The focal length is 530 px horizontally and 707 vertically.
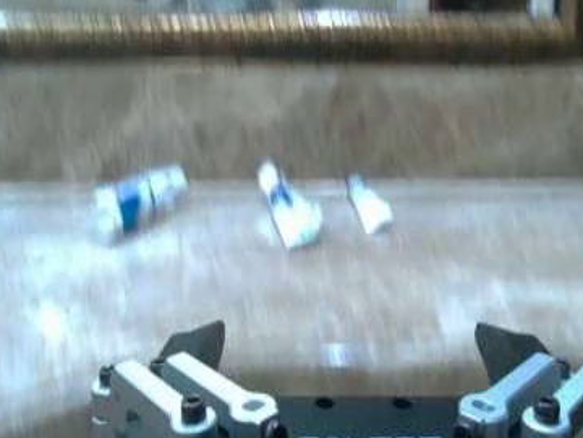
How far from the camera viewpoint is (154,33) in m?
0.69

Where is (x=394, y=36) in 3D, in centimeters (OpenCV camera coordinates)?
(13.8, -18.2, 69.0)

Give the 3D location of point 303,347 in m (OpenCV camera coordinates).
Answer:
(0.009, 0.070, 0.392)

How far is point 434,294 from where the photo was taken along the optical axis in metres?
0.46

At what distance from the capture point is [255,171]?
29.22 inches

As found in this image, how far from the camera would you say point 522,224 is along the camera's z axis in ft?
1.97

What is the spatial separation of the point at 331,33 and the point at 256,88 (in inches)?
4.55

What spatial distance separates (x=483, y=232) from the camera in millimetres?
583

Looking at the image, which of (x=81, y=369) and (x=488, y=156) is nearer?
(x=81, y=369)

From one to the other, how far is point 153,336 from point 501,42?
1.778ft

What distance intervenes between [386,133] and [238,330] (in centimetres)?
39.0

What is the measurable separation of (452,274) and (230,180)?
13.98 inches

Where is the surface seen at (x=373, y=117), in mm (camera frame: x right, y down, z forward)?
(114, -105, 726)

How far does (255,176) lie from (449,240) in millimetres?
293

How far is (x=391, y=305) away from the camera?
1.455ft

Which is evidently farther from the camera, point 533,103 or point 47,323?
point 533,103

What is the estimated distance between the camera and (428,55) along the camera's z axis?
0.70 m

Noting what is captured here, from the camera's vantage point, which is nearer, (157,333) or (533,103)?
(157,333)

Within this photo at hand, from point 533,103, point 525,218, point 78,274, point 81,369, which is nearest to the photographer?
point 81,369

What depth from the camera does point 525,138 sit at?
0.73m

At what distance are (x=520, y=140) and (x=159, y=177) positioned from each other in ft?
1.62

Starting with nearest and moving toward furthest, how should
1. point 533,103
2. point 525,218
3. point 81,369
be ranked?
point 81,369
point 525,218
point 533,103

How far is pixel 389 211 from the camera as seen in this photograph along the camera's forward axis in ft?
1.97
